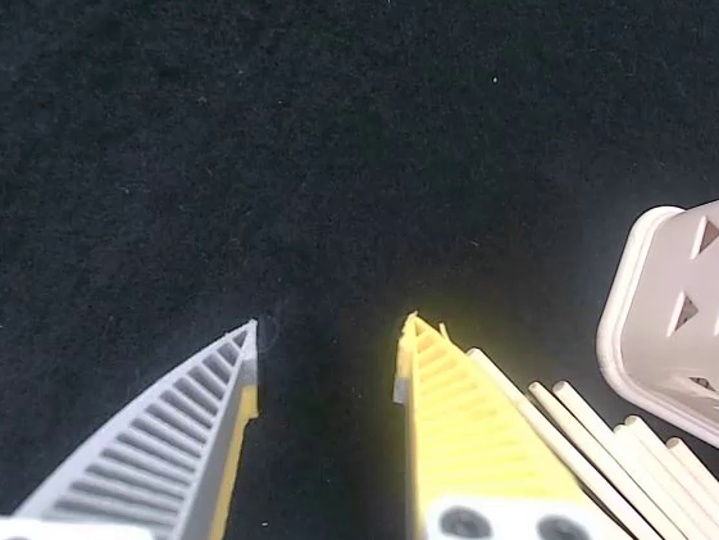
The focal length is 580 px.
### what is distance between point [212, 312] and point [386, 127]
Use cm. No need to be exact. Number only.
8

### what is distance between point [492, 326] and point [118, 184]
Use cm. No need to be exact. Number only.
12

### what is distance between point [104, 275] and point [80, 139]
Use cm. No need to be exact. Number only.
4

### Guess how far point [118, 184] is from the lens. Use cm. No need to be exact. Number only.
16

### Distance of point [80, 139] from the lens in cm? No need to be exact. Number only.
16

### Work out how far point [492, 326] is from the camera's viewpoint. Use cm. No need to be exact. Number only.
19

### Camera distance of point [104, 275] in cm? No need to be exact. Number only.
16

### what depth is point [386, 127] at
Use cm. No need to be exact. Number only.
19

